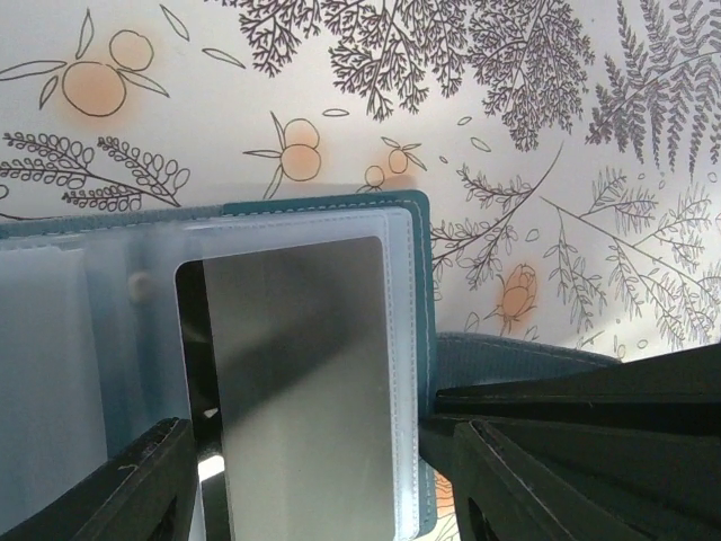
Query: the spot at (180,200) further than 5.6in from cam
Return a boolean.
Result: false
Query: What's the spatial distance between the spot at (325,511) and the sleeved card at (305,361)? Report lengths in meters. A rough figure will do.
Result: Around 0.04m, point to point.
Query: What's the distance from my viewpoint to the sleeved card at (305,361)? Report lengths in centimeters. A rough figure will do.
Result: 11cm or so.
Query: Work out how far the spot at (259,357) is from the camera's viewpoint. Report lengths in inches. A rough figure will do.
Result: I'd estimate 4in.
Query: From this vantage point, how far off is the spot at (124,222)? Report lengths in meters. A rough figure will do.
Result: Around 0.10m.
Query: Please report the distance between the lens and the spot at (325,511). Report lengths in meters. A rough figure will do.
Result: I'd say 0.12m.
